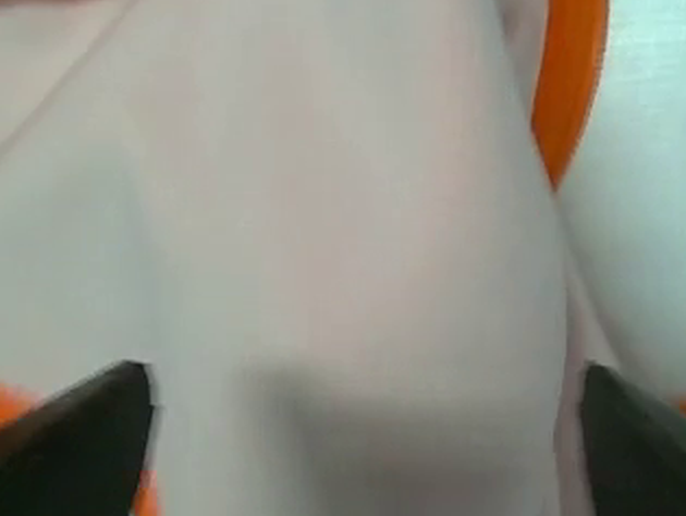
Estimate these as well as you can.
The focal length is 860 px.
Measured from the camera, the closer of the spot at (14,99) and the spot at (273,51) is the spot at (273,51).
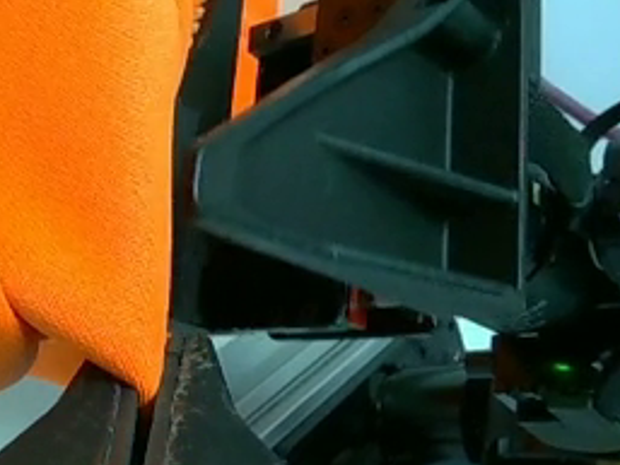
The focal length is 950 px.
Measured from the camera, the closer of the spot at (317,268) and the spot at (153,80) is the spot at (153,80).
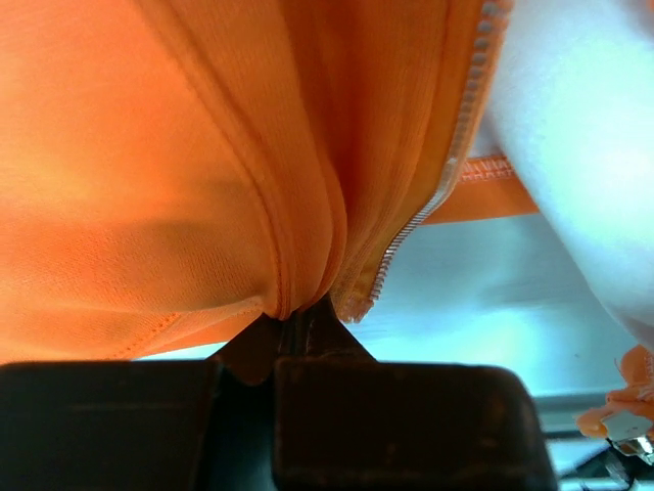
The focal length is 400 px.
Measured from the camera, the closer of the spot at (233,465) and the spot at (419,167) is the spot at (233,465).
